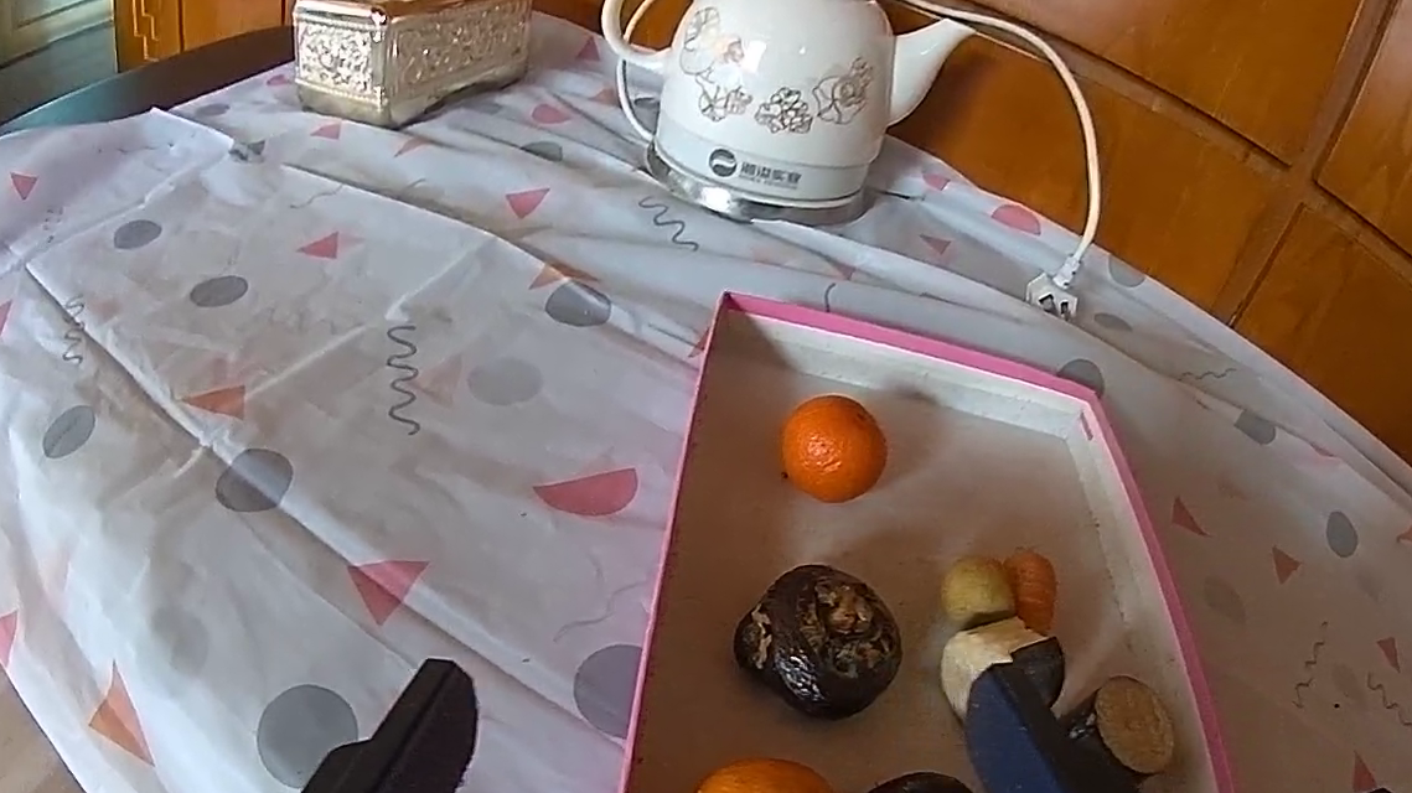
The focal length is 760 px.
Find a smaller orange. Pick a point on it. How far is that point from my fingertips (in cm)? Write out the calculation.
Where the fingertips would meet: pixel (717, 661), depth ≈ 13.1 cm
Smaller orange: pixel (832, 440), depth ≈ 26.4 cm
Forward = object depth − fingertip depth = 26.4 − 13.1 = 13.3 cm
Right of the fingertips ≈ 4.0 cm
Down from the fingertips ≈ -4.2 cm
Distance = √(forward² + right² + down²) = √(13.3² + 4.0² + (-4.2)²) = 14.5 cm
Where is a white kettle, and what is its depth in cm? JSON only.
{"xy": [784, 71], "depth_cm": 39.7}
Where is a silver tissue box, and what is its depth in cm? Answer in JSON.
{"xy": [391, 42], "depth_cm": 43.1}
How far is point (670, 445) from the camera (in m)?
0.295
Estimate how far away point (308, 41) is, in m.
0.445
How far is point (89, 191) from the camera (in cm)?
35.4
